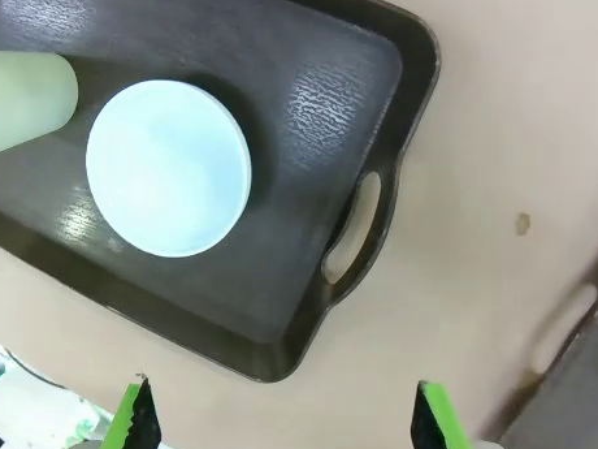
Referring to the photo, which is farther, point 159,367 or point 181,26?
point 159,367

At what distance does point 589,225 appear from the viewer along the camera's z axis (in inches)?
10.99

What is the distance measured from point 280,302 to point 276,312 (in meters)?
0.010

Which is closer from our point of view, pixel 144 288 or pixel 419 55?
pixel 419 55

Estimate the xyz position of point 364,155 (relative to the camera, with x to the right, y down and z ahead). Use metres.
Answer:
(0.044, -0.046, 0.309)

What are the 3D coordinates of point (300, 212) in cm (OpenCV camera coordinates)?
(0.2, -0.8, 33.5)

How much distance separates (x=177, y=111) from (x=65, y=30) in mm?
146

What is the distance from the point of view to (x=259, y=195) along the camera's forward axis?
13.35 inches

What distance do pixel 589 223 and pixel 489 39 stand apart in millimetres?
136

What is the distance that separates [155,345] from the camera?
0.421 m

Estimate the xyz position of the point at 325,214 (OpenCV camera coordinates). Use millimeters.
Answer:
(19, -7, 331)

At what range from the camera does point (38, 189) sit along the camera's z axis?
398 millimetres

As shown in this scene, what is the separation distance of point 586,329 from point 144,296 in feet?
1.173

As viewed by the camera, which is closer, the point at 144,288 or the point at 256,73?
the point at 256,73

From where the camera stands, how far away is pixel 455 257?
313 millimetres

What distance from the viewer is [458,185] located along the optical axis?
298 mm

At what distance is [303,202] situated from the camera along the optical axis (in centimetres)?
33.2

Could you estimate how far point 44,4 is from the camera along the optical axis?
334 millimetres

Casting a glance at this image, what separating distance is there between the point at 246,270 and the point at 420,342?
0.144m

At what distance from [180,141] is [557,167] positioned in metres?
0.249

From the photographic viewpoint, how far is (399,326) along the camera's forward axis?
1.117ft
